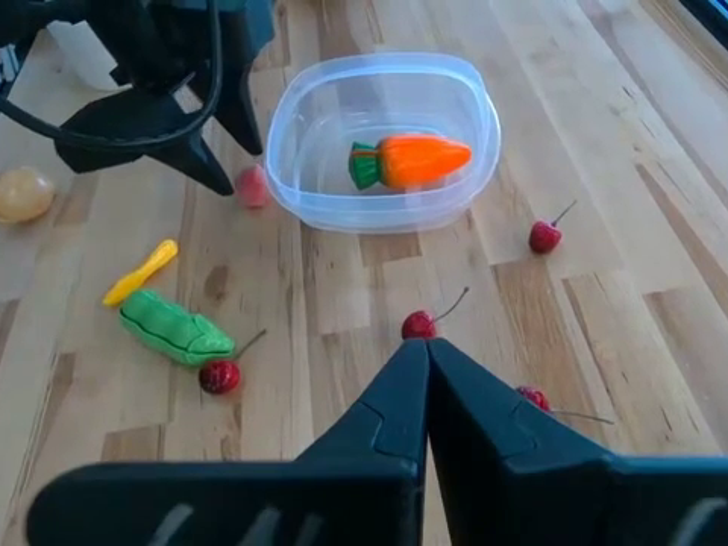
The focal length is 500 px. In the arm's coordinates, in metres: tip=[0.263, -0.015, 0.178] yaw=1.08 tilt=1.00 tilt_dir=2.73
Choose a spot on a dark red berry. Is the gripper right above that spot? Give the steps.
Dark red berry: at (219, 376)
Spot straight below the gripper: (441, 524)
Error right in the picture ~ -0.134 m
Error up in the picture ~ 0.084 m
Picture right, in the arm's axes = (cos(yaw), sin(yaw)) = (cos(1.08), sin(1.08)) = (0.471, 0.882)
Picture up, in the arm's axes = (-sin(yaw), cos(yaw)) = (-0.882, 0.471)
Move = error right * picture right + error up * picture up = -0.134 * (0.471, 0.882) + 0.084 * (-0.882, 0.471) = (-0.137, -0.079) m
New position = tip + move = (0.263, -0.015) + (-0.137, -0.079) = (0.126, -0.094) m
Distance to move = sqrt((-0.137)**2 + (-0.079)**2) = 0.158 m
Lined up (within 0.02 m)? 0.158 >= 0.02, so no
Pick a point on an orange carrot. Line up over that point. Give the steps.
Orange carrot: at (413, 158)
Spot straight below the gripper: (441, 524)
Error right in the picture ~ -0.005 m
Error up in the picture ~ 0.247 m
Picture right, in the arm's axes = (cos(yaw), sin(yaw)) = (cos(1.08), sin(1.08)) = (0.471, 0.882)
Picture up, in the arm's axes = (-sin(yaw), cos(yaw)) = (-0.882, 0.471)
Move = error right * picture right + error up * picture up = -0.005 * (0.471, 0.882) + 0.247 * (-0.882, 0.471) = (-0.220, 0.112) m
New position = tip + move = (0.263, -0.015) + (-0.220, 0.112) = (0.043, 0.097) m
Distance to move = sqrt((-0.220)**2 + 0.112**2) = 0.247 m
Already lined up (within 0.02 m)? 0.247 >= 0.02, so no
